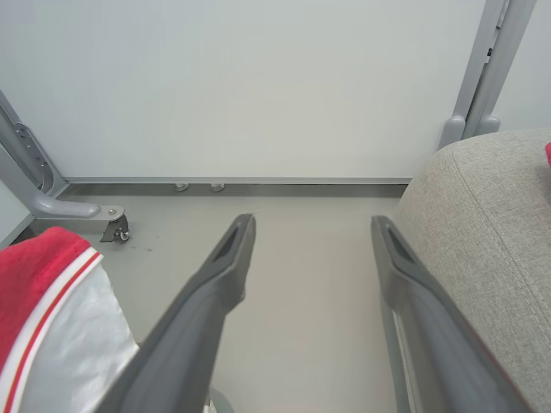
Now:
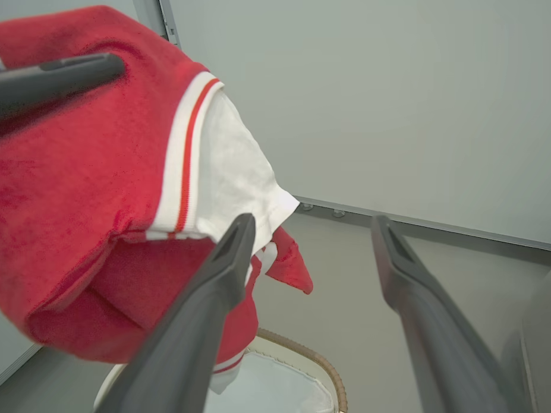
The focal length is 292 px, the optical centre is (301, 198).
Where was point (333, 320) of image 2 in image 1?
hidden
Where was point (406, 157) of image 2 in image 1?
[265, 115]
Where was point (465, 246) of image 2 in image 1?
[343, 195]
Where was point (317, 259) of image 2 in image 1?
[198, 241]
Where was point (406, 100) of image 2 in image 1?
[248, 52]
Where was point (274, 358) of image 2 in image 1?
hidden
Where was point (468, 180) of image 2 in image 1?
[328, 130]
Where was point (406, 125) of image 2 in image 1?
[255, 79]
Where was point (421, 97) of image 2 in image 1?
[261, 46]
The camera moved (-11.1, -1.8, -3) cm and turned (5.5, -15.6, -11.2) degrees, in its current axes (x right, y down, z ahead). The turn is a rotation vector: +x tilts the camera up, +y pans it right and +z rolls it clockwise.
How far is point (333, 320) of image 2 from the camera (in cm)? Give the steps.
In image 1: hidden, so can't triangulate
Estimated depth ≈ 59.9 cm
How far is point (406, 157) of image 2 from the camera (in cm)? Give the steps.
In image 1: (265, 115)
Lens distortion: small
Corrected for the turn = (265, 115) rotated by (-5.5, 15.6, 11.2) degrees = (358, 146)
Parallax in x = 358 − 406 = -48 px
Pixels from centre = 358 − 301 = 57 px
Depth = (focal length × move right − pixels from centre × move ahead) ÷ parallax = (292 × (-11.1) − 57 × (-3)) ÷ (-48) = (-3241.2 − (-171)) ÷ (-48) = -3070.2 ÷ (-48) = 64.0 cm
